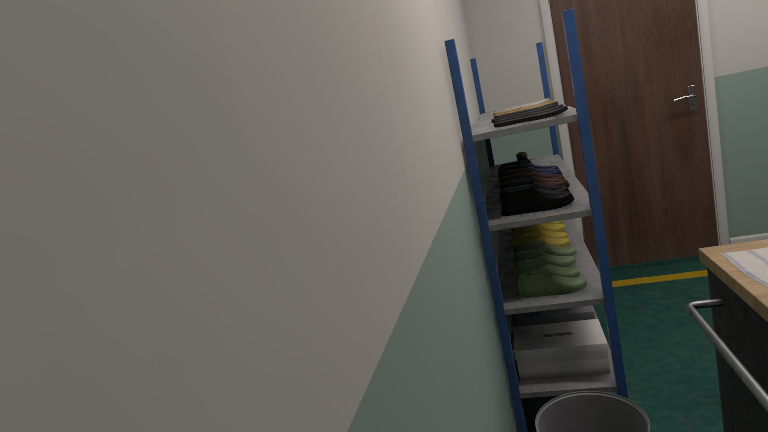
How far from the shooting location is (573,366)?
185.5 cm

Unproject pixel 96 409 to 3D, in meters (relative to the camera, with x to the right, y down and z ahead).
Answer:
(-0.106, 0.071, 0.193)

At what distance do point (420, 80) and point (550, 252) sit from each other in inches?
50.68

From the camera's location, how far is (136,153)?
23.5 centimetres

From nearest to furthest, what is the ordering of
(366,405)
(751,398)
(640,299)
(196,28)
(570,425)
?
(196,28) < (366,405) < (751,398) < (570,425) < (640,299)

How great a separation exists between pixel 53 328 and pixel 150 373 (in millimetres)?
51

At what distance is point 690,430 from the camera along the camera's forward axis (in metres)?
1.871

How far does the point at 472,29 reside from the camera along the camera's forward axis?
10.856 ft

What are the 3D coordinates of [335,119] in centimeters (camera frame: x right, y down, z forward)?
(-4.8, -9.5, 51.1)

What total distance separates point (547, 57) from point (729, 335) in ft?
8.046

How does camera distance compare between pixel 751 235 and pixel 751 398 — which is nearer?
pixel 751 398

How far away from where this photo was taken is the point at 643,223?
11.056 ft

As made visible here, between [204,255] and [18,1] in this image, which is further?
[204,255]

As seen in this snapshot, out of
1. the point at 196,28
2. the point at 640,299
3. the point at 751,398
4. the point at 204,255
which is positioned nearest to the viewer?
the point at 204,255

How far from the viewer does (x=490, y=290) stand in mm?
1842

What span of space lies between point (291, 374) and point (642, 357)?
2.452m

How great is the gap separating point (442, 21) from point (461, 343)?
1.168 m

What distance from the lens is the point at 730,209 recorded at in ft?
10.619

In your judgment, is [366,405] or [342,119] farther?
[342,119]

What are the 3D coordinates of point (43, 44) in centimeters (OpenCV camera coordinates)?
(-12.8, -6.5, 19.6)

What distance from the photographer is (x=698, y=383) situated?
6.944ft

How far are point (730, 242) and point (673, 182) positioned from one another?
1.698 feet

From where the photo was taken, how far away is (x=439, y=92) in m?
1.357
